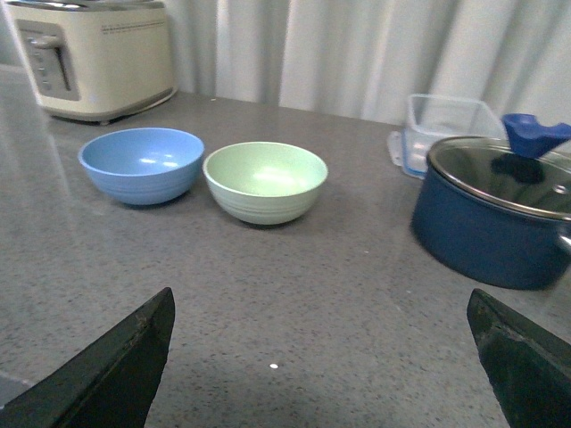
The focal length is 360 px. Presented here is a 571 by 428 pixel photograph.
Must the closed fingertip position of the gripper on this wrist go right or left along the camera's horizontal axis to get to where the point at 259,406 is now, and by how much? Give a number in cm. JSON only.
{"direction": "left", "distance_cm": 2.5}

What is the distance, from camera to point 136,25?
0.61 meters

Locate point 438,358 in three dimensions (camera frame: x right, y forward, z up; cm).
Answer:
(11.2, 26.0, -10.4)

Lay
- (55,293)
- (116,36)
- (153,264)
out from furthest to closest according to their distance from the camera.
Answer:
1. (116,36)
2. (153,264)
3. (55,293)

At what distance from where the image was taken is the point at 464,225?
1.042 ft

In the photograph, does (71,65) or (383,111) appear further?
(383,111)

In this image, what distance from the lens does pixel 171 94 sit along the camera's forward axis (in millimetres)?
770

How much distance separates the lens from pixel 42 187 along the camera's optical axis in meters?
0.42

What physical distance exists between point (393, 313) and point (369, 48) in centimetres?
56.1

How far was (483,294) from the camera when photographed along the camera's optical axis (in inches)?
3.78

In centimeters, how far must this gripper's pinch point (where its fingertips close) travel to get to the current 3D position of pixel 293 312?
19.5

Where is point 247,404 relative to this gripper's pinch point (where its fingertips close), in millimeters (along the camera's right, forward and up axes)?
(-32, 123, -95)

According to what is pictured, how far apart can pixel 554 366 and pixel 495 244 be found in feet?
0.88

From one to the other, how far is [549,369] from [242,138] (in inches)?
22.50

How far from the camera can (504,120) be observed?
32.4cm

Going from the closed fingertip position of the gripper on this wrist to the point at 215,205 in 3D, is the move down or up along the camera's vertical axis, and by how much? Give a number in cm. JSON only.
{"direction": "up", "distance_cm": 3.7}

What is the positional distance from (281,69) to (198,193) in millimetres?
437

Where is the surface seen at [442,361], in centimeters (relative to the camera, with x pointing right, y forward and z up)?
(11.4, 25.8, -10.5)

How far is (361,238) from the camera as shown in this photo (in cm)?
38.1

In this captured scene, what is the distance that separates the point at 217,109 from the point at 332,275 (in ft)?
1.71

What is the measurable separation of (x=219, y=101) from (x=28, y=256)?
547 mm

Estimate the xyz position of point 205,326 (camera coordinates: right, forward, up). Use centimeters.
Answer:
(-6.1, 27.0, -8.3)

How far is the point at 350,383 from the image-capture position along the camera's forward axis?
0.24 m

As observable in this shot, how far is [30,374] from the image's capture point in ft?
0.76

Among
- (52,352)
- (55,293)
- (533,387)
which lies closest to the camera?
(533,387)

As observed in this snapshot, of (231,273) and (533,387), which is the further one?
(231,273)

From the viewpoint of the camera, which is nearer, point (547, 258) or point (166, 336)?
point (166, 336)
